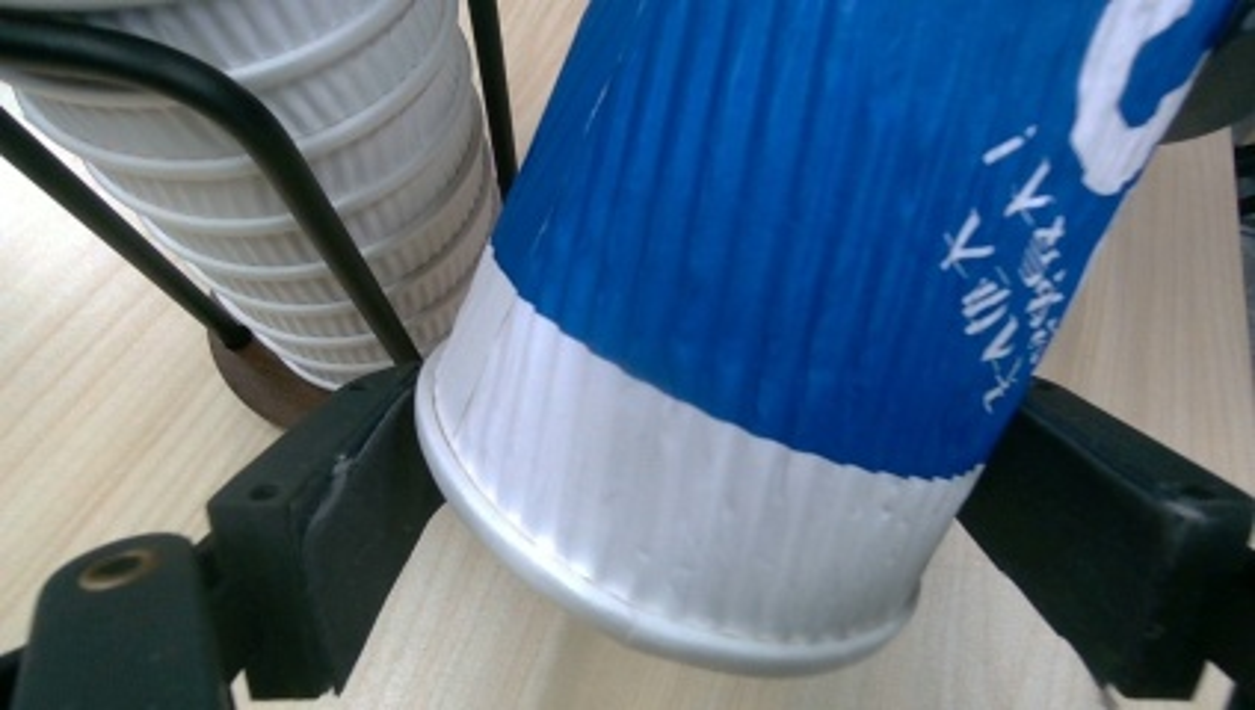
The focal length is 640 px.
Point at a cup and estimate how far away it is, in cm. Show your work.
Position in the image: (824, 181)
Edge pixels: (544, 118), (1027, 375)
Apparent size = sqrt((1027 - 544)**2 + (375 - 118)**2) = 547 px
Real size ~ 5.3 cm
Distance = focal length * real size / apparent size = 640 * 5.3 / 547 = 6.2 cm
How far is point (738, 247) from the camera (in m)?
0.054
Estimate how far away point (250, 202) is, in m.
0.112
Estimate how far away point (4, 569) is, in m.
0.170
